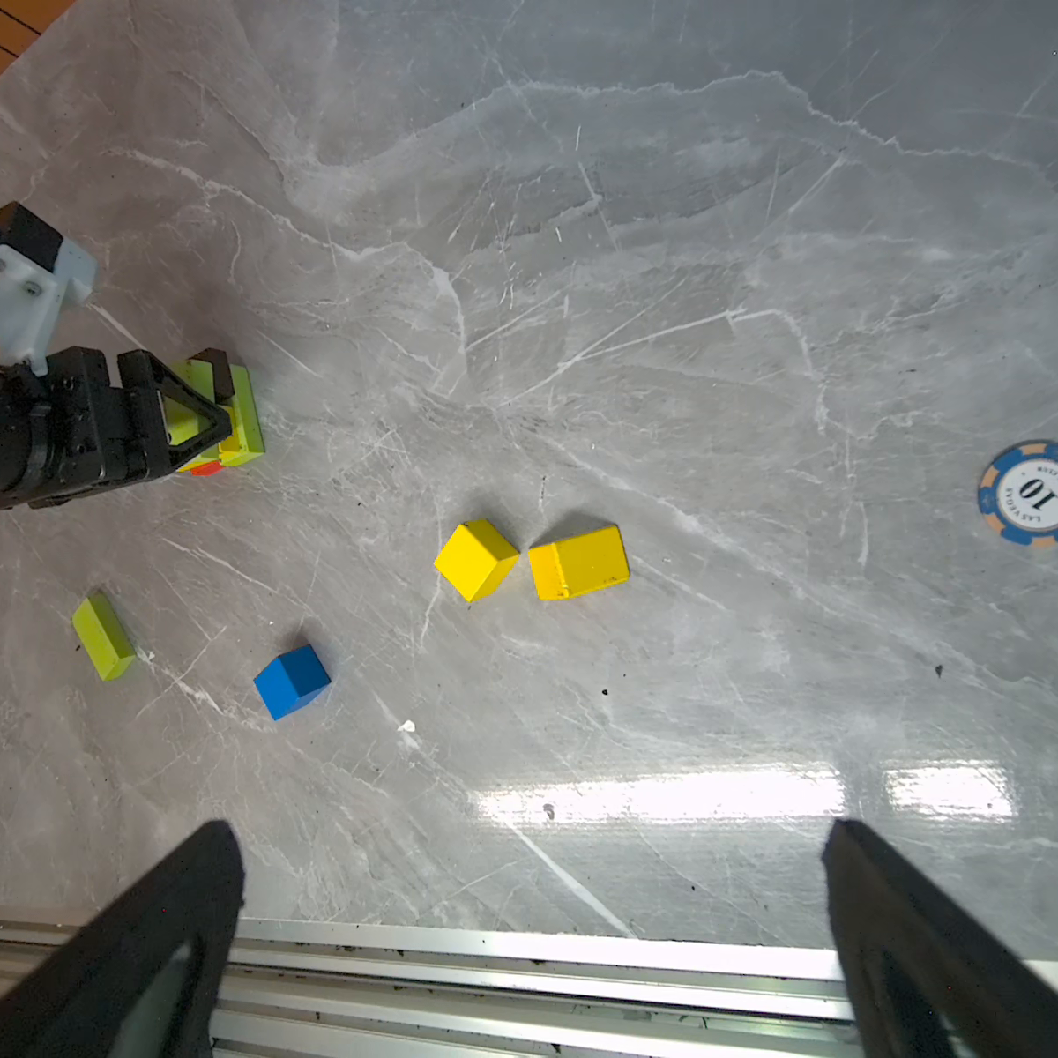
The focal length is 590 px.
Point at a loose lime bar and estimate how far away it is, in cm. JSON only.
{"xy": [102, 637], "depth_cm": 48.0}
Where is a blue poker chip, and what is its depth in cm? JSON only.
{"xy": [1039, 492], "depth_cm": 24.6}
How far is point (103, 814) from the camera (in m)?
0.515
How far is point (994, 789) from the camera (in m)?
0.258
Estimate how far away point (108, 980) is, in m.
0.067
